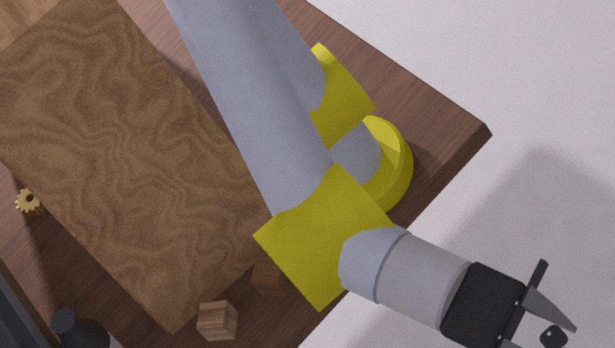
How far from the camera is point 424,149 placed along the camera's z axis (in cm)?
267.2

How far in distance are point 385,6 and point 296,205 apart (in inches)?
59.15

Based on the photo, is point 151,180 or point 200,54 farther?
point 151,180

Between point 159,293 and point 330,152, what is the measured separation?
24.7 centimetres

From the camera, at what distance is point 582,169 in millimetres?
3354

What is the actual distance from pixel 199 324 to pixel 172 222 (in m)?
0.132

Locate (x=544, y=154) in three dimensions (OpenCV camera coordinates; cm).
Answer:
(33.6, -2.8, 339.3)

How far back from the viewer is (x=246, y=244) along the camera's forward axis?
265.7cm

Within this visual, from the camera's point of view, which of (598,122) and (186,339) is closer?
(186,339)

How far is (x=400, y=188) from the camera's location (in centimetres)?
263.8

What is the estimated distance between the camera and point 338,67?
8.288ft

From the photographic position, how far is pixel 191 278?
2.639m

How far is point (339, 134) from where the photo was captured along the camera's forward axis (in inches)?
100.39

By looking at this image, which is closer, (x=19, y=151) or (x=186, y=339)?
(x=19, y=151)

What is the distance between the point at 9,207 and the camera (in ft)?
9.421

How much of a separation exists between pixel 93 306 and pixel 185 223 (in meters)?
0.222

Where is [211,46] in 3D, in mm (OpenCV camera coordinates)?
(-90, -119, 2231)
